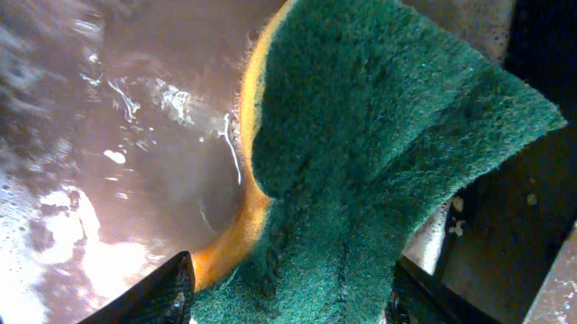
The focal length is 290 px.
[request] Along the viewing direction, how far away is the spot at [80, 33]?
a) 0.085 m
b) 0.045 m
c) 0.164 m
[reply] a
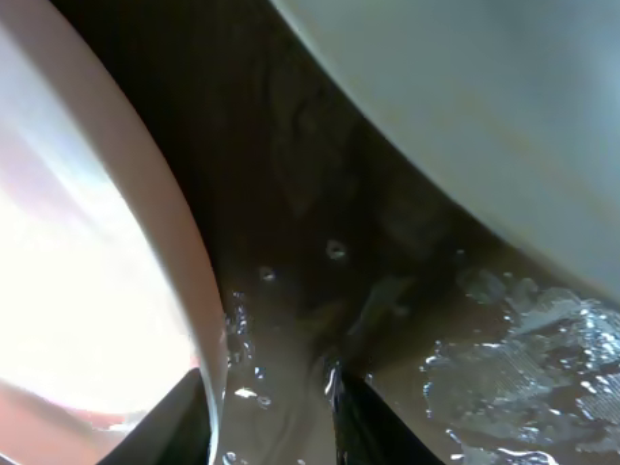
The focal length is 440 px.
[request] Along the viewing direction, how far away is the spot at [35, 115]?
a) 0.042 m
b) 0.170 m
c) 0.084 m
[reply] c
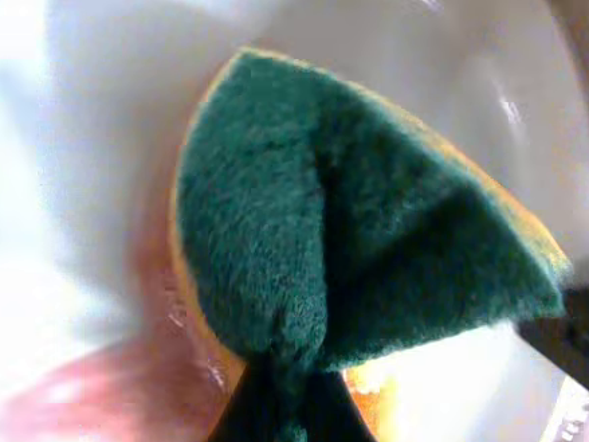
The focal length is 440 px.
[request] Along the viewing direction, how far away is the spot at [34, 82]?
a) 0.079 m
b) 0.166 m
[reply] a
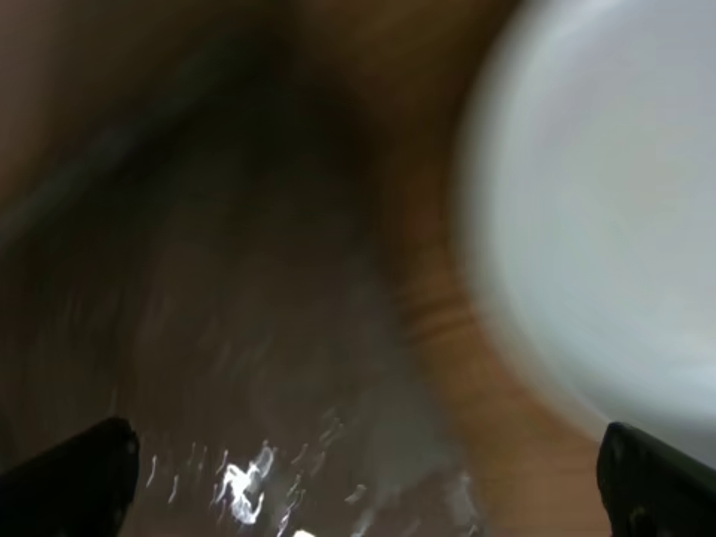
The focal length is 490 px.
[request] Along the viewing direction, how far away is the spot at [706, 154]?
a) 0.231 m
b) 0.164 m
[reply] b
